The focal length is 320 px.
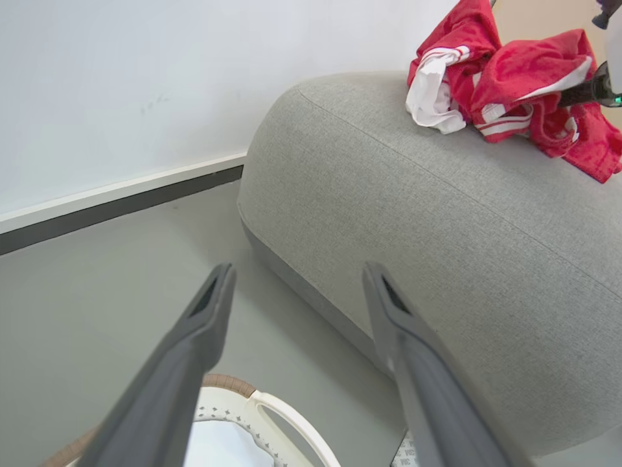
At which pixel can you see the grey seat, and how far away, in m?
(459, 259), 0.329 m

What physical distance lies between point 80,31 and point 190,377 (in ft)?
1.628

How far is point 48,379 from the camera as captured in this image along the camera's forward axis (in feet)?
1.147

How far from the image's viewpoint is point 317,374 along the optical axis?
47.9cm

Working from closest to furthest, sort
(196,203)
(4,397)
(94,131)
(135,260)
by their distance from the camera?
(4,397), (94,131), (135,260), (196,203)

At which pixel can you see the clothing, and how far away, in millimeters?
(511,78), 323 millimeters

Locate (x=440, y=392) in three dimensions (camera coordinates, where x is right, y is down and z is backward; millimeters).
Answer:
(27, 33, -64)

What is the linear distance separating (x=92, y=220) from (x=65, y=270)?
112 millimetres

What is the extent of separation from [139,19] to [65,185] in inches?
10.69

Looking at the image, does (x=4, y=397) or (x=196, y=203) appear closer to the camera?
(x=4, y=397)

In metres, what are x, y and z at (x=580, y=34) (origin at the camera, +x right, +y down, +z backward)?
(0.270, -0.200, -0.322)

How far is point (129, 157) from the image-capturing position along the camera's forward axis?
531 millimetres

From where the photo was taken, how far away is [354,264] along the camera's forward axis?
1.306ft

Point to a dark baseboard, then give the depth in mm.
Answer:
(72, 218), 506 mm

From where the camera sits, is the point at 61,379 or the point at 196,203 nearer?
the point at 61,379

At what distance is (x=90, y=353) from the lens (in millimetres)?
390

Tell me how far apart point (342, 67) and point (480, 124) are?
0.559m

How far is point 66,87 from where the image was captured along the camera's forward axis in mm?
398

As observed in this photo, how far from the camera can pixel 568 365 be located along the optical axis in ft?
0.969

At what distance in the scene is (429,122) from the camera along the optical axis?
14.28 inches
